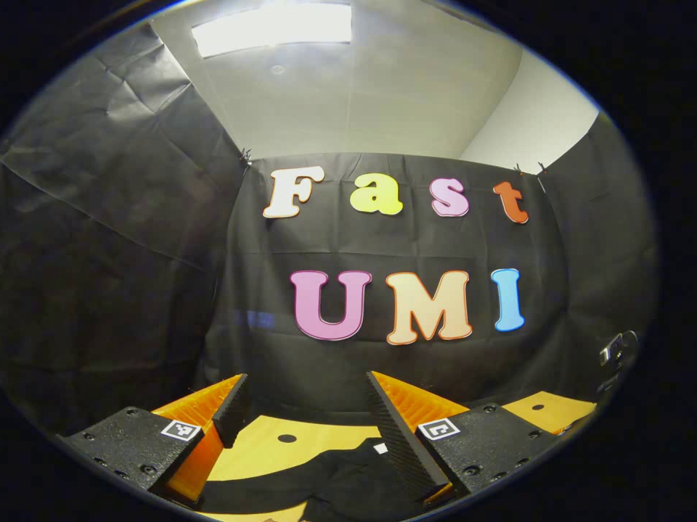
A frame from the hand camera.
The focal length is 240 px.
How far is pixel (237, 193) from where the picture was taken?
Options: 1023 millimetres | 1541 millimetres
1023 millimetres
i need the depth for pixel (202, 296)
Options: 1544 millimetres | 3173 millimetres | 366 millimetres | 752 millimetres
752 millimetres
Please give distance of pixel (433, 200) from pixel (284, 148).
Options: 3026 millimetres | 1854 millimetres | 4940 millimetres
1854 millimetres
